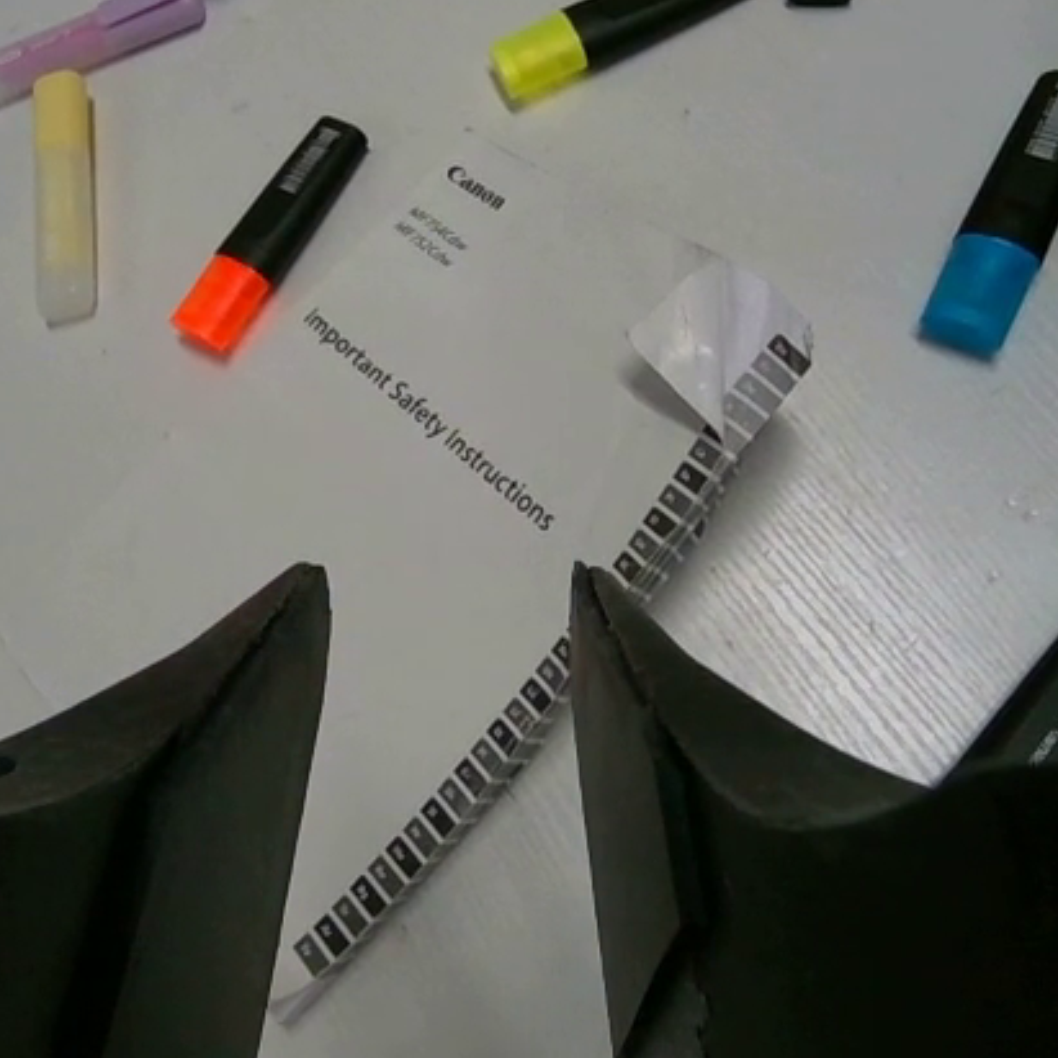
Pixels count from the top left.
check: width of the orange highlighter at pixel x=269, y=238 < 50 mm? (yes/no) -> yes
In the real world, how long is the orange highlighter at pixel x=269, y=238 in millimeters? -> 105
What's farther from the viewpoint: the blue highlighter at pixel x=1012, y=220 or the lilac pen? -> lilac pen
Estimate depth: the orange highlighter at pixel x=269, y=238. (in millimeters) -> 384
